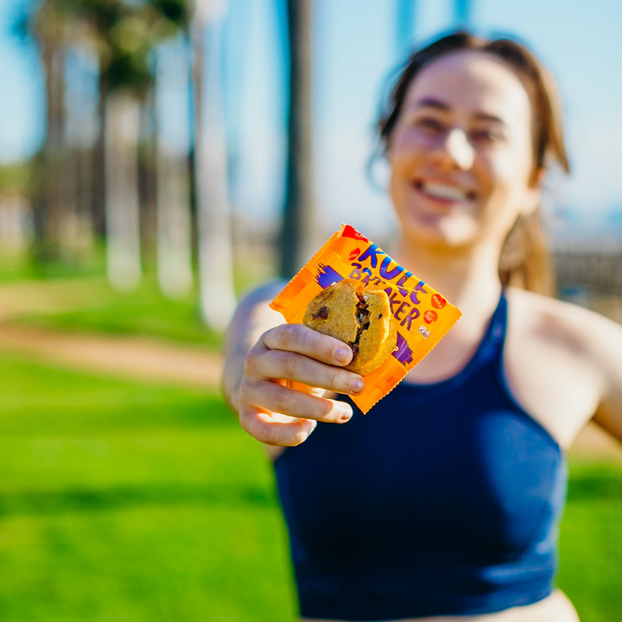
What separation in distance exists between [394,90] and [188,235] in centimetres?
3157

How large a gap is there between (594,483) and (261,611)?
3251 millimetres

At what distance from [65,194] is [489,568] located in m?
36.7

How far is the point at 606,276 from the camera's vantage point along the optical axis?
18.2m

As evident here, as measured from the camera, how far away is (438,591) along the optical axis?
1.56m

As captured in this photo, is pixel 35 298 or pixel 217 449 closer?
pixel 217 449

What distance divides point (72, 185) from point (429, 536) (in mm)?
42530

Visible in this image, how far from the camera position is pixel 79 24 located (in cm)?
2481

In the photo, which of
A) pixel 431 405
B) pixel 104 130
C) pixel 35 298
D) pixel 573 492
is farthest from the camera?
pixel 104 130

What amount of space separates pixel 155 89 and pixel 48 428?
16662mm

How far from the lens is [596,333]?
1.77 meters

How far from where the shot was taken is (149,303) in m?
17.8

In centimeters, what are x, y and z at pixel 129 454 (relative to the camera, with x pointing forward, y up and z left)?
(624, -136, 172)

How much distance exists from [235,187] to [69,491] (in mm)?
25441

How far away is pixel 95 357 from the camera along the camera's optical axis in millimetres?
11578

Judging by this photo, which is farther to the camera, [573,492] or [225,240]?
[225,240]

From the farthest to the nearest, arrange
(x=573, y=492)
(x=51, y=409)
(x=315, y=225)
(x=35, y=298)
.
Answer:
(x=35, y=298) → (x=51, y=409) → (x=315, y=225) → (x=573, y=492)

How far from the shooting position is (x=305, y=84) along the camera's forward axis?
620 centimetres

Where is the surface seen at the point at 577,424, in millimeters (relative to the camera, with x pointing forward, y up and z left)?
(1711, -295, -691)

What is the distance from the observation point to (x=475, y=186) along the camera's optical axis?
5.48 ft

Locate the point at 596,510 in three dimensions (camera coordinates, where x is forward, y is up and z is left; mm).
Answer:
(5137, -1558, -2224)

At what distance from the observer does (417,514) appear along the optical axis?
1.56 metres

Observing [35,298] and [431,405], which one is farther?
[35,298]
